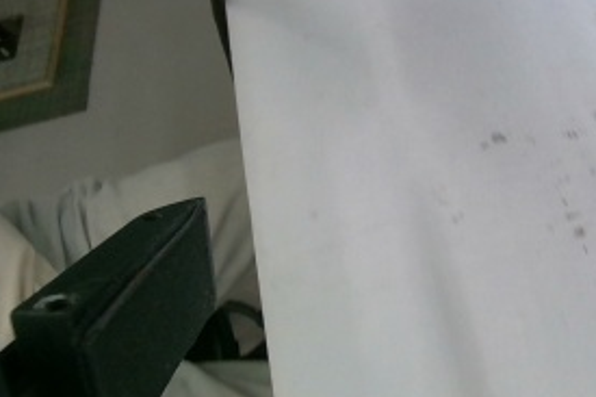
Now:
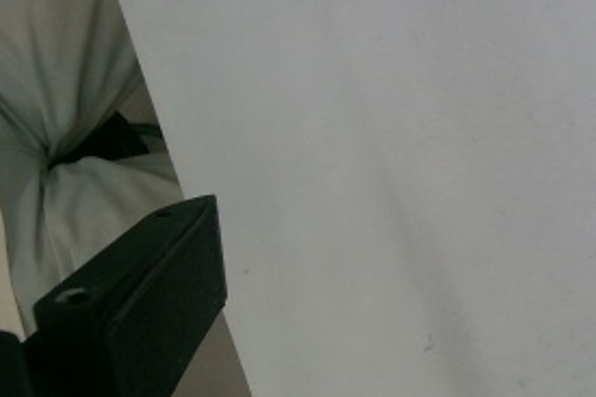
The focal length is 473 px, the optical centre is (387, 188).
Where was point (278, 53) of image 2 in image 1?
[409, 319]
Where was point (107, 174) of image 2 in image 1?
[198, 390]
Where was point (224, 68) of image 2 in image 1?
[349, 329]
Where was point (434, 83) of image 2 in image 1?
[588, 375]
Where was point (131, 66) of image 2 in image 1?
[242, 269]
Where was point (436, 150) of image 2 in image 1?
out of view
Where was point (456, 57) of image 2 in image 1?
out of view
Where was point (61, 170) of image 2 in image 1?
hidden
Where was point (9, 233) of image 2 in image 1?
out of view
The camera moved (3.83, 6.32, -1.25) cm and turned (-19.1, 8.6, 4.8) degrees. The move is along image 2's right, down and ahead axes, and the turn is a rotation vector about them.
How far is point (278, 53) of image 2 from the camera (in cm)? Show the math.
In image 1: (409, 319)
Lens distortion: small
Corrected for the turn = (409, 319) rotated by (19.1, -8.6, -4.8) degrees = (342, 159)
Disparity in y = 159 - 53 = 106 px
Pixels from centre = 159 - 188 = -29 px
Depth = (focal length × move down - pixels from centre × move ahead) / disparity = (473 × 6.32 - (-29) × (-1.25)) / 106 = (2989.36 - 36.25) / 106 = 2953.11 / 106 = 27.9 cm
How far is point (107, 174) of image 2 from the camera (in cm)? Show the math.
In image 1: (198, 390)
Lens distortion: small
Corrected for the turn = (198, 390) rotated by (19.1, -8.6, -4.8) degrees = (142, 246)
Disparity in y = 246 - 174 = 72 px
Pixels from centre = 246 - 188 = 58 px
Depth = (focal length × move down - pixels from centre × move ahead) / disparity = (473 × 6.32 - 58 × (-1.25)) / 72 = (2989.36 - (-72.5)) / 72 = 3061.86 / 72 = 42.5 cm
